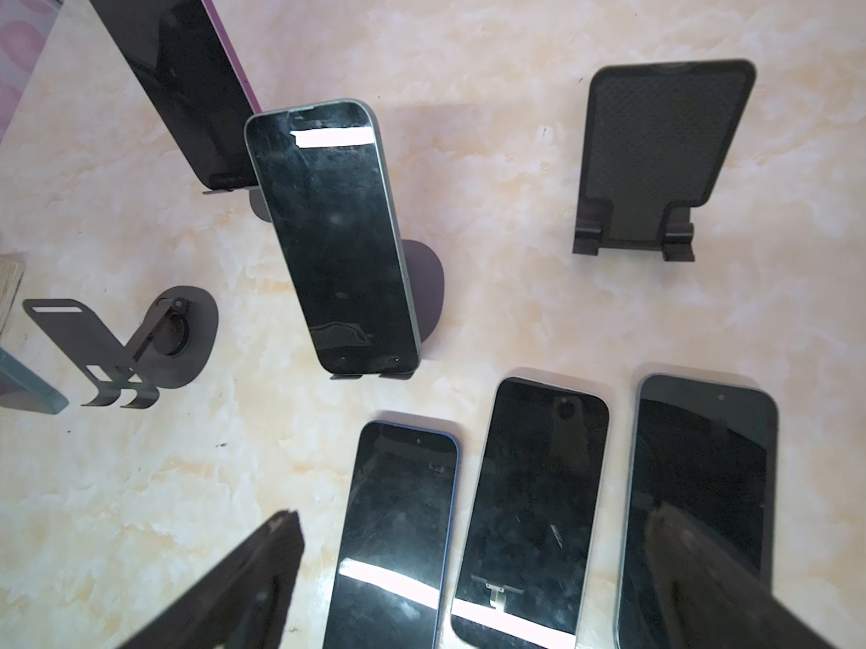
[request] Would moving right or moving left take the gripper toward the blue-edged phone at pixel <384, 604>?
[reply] Left.
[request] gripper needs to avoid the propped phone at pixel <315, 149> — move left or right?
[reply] Right.
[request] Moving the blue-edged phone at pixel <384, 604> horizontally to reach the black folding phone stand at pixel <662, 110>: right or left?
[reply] Right.
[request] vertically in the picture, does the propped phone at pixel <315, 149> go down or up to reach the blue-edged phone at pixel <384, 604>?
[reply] Down.
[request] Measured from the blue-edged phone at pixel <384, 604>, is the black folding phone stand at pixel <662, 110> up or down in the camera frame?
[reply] Up.
